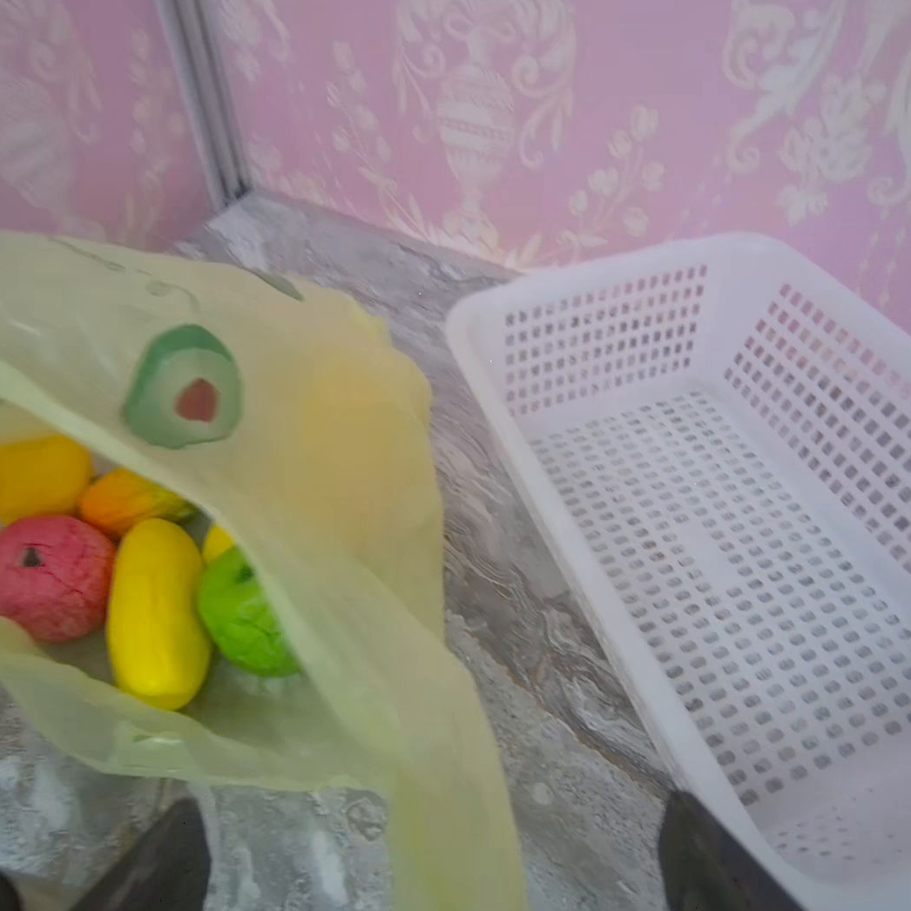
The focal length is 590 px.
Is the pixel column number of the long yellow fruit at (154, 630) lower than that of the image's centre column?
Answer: yes
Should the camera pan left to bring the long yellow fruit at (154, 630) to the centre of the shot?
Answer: yes
